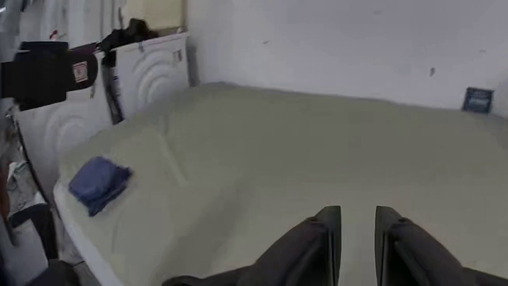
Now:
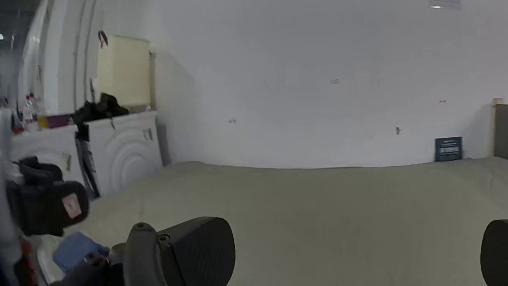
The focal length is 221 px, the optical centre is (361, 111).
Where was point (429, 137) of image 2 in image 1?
[461, 84]
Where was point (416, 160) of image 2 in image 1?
[445, 105]
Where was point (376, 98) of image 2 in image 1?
[416, 35]
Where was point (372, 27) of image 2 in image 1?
out of view
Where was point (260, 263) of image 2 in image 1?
[285, 181]
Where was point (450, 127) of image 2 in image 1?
[484, 78]
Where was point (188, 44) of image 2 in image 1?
out of view
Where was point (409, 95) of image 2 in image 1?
[450, 38]
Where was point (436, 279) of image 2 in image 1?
[452, 221]
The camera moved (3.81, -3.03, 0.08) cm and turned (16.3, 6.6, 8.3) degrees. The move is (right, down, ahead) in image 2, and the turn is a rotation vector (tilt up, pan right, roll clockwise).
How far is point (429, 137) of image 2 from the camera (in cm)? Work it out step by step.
Match in image 1: (461, 84)
Lens distortion: too large to triangulate
Depth ≈ 124.4 cm
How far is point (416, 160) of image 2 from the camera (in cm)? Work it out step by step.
Match in image 1: (445, 105)
Lens distortion: small
Without the rotation = (445, 105) rotated by (-16.3, -6.6, -8.3) degrees = (421, 158)
Disparity in x = 421 - 416 = 5 px, too small to triangulate
Depth ≈ 125.1 cm
